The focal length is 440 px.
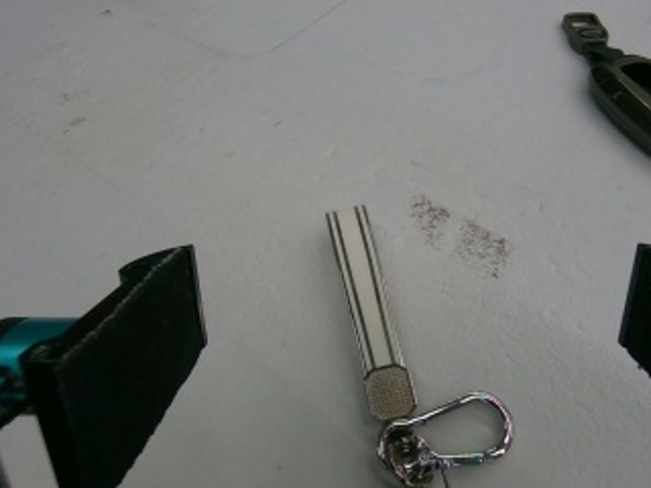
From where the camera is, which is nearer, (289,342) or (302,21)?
(289,342)

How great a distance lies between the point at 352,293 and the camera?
0.167m

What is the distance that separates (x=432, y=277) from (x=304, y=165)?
0.300 ft

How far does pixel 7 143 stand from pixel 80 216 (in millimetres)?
93

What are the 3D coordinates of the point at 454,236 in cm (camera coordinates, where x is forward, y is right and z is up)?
(19.2, 5.7, 0.3)

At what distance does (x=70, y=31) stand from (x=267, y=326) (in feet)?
1.032

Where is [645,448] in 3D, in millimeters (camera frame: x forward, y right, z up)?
(133, 103, -66)

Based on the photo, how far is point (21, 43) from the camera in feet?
1.152

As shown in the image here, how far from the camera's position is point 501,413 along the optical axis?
143mm

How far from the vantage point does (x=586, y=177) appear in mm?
202

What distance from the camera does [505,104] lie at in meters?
0.240

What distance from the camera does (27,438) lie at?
0.166m

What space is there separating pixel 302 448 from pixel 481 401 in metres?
0.062

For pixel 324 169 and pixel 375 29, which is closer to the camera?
pixel 324 169

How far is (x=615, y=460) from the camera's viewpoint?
132 millimetres

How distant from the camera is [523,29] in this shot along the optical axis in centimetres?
28.3

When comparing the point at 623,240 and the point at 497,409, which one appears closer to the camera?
the point at 497,409

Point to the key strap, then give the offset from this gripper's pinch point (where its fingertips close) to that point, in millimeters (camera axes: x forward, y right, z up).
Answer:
(369, 306), offset (51, -2, -14)
